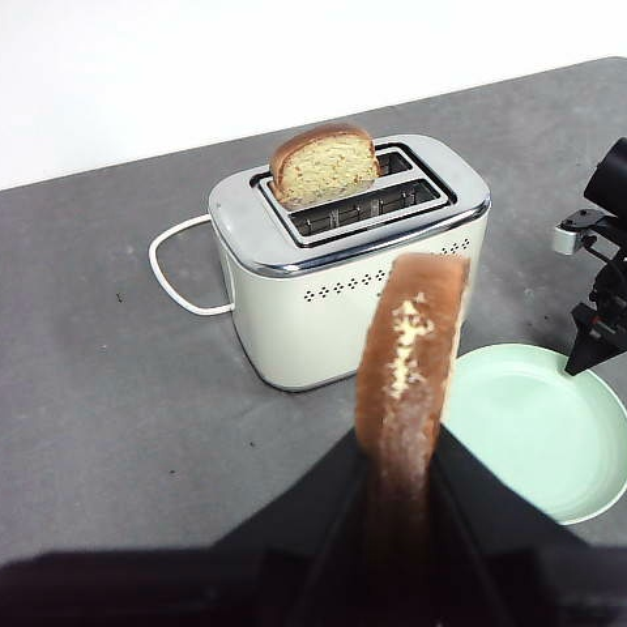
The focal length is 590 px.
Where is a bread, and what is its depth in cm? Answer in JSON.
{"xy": [328, 162], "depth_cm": 53.7}
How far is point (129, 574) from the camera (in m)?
0.054
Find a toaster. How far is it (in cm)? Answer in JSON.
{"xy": [305, 271], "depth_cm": 47.3}
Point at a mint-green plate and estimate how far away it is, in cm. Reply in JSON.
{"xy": [549, 430], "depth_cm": 57.6}
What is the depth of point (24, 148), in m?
0.793
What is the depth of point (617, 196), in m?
0.505
